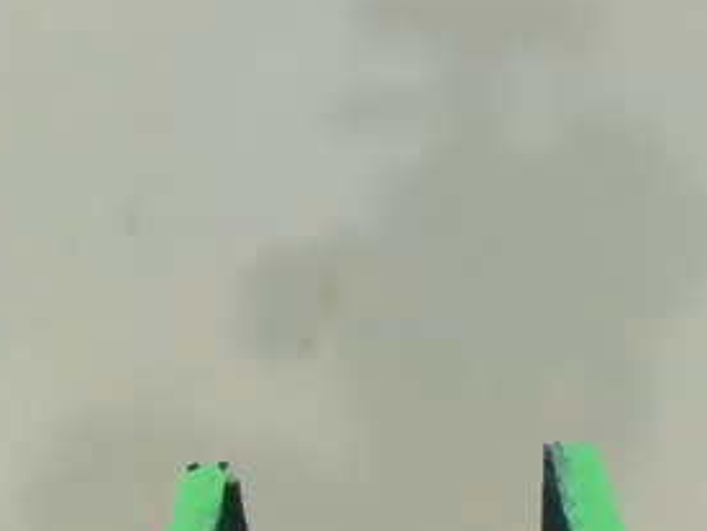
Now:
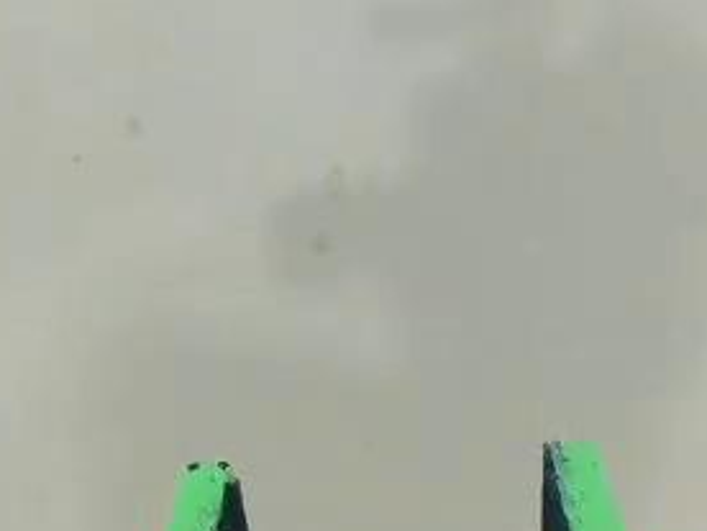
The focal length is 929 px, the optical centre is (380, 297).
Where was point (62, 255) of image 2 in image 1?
[52, 335]
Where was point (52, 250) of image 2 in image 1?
[42, 329]
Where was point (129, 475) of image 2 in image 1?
out of view
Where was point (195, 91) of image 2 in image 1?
[194, 183]
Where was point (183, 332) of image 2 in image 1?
[167, 418]
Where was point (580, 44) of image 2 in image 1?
[570, 159]
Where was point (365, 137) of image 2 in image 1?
[357, 239]
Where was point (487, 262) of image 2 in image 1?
[469, 366]
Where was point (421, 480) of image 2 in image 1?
out of view
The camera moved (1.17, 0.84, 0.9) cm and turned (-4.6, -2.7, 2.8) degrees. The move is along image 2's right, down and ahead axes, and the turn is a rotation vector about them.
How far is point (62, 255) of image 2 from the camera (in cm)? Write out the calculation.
Same point in image 1: (52, 335)
Lens distortion: too large to triangulate
Depth by eye ≈ 34.5 cm
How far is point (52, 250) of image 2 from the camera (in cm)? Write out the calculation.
Same point in image 1: (42, 329)
Lens distortion: too large to triangulate
Depth by eye ≈ 34.4 cm
